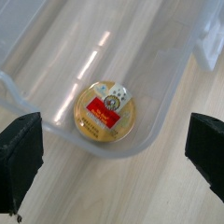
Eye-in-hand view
[request] Does the small round gold tin at column 105, row 111 fit in 0.1 meters of space side to side?
(A) Yes (B) No
[reply] A
[request] Quick one: depth of the small round gold tin at column 105, row 111?
(A) 0.22 meters (B) 0.50 meters (C) 0.33 meters
[reply] A
